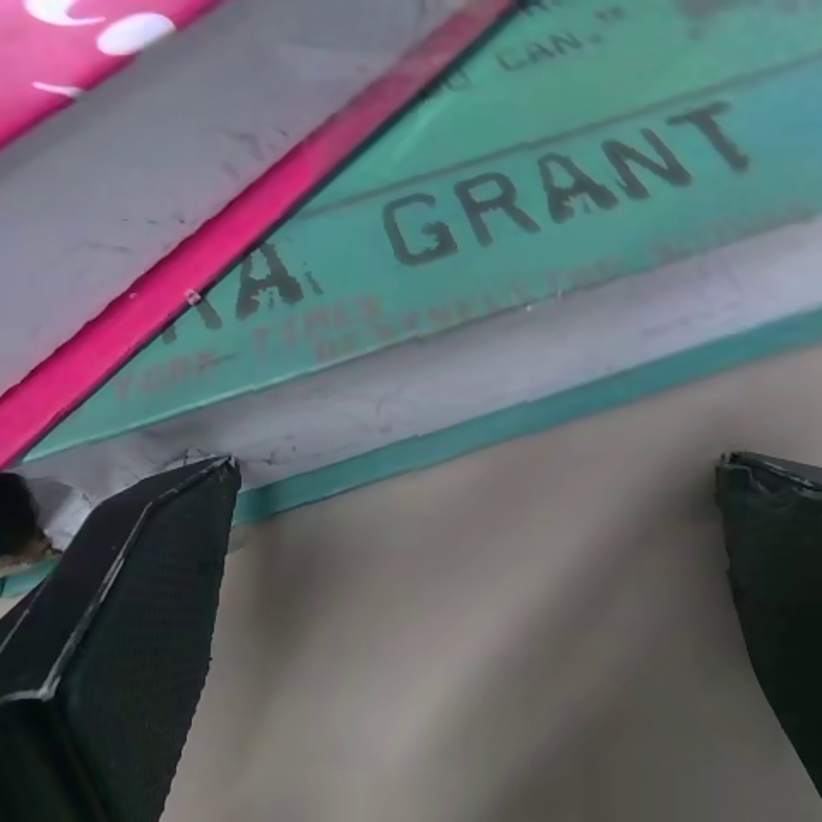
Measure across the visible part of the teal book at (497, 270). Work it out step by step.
Real size ≈ 5.8 cm
Endpoints: (438, 84), (546, 425)
Size in pixels = √((546 - 438)² + (425 - 84)²) = 358 px
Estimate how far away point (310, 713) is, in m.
0.10
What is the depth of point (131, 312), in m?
0.09
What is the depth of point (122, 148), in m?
0.09
